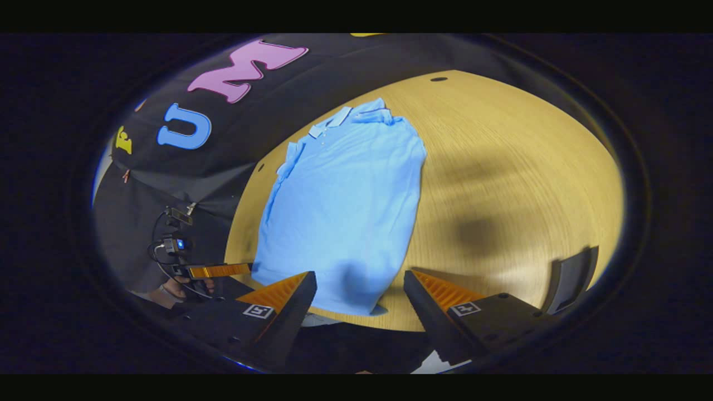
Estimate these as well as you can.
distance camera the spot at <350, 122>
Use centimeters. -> The depth is 39.3 centimeters.
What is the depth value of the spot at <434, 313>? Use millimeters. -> Around 76 millimeters.
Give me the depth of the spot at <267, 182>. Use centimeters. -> The camera is 57.1 centimeters from the spot at <267, 182>.
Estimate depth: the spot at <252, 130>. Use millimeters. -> It's roughly 545 millimeters from the lens.
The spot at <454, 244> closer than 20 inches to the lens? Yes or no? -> yes
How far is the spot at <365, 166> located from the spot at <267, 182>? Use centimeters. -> 45.8 centimeters
